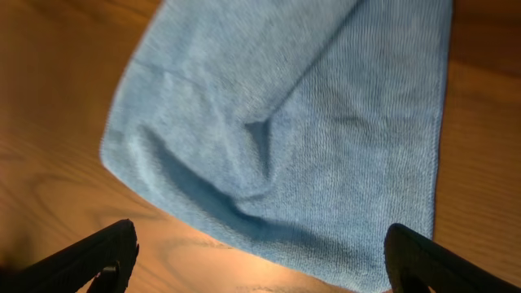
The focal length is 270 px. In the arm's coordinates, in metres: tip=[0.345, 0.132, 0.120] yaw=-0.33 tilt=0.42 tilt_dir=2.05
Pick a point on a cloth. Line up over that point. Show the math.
Cloth: pixel (272, 133)
Spot straight below the gripper: (307, 166)
Error right in the image ≈ -0.029 m
Error up in the image ≈ 0.026 m
Image right, in the arm's axes = (cos(yaw), sin(yaw)) = (cos(-0.33), sin(-0.33)) = (0.946, -0.324)
Image up, in the arm's axes = (-sin(yaw), cos(yaw)) = (0.324, 0.946)
Move = error right × image right + error up × image up = -0.029 × (0.946, -0.324) + 0.026 × (0.324, 0.946) = (-0.019, 0.034) m
Target = tip + move = (0.345, 0.132) + (-0.019, 0.034) = (0.326, 0.166) m
Distance to move = √((-0.019)² + 0.034²) = 0.039 m
Lined up to begin with (within 0.02 m)? 0.039 ≥ 0.02, so no
